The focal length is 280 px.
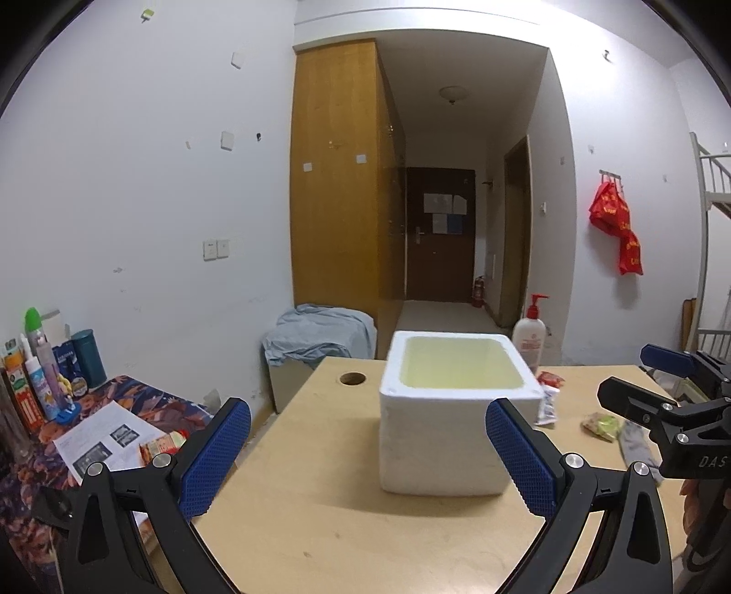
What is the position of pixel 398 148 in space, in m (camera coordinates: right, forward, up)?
(0.340, 2.672, 1.859)

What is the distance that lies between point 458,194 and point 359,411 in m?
4.047

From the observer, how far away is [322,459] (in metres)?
0.380

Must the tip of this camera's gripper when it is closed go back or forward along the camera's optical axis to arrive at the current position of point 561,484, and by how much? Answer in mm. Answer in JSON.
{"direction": "back", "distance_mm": 76}

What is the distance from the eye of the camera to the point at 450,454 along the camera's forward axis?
27.7 centimetres

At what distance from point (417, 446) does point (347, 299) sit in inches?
63.72

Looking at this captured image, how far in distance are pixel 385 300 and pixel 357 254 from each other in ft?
1.805

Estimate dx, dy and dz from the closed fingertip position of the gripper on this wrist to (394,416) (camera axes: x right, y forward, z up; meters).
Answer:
(0.028, 0.142, -0.064)

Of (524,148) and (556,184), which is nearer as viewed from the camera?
(556,184)

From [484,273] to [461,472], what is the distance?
4.094 m

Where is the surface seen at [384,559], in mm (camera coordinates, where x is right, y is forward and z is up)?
(18, 219, -258)

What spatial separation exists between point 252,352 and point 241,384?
0.196 m

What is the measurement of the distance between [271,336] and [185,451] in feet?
5.065

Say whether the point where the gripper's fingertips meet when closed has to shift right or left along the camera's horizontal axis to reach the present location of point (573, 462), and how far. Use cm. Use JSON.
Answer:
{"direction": "right", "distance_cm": 6.4}

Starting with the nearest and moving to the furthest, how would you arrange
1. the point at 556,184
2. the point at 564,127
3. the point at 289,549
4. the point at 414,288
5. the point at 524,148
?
the point at 289,549 → the point at 564,127 → the point at 556,184 → the point at 524,148 → the point at 414,288

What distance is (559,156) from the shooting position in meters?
1.362

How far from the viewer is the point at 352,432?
0.443 meters

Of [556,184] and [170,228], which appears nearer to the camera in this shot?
[170,228]

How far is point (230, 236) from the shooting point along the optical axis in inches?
46.70

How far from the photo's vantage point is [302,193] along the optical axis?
1.701 meters

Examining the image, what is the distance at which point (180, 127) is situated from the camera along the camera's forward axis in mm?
725

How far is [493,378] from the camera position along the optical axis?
15.13 inches

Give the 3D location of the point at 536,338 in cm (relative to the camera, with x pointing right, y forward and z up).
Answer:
(36.4, 52.8, -4.4)

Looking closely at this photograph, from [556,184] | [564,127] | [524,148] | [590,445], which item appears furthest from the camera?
[524,148]

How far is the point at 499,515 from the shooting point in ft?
0.842

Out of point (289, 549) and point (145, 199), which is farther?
point (145, 199)

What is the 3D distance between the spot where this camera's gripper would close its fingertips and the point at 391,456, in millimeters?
204
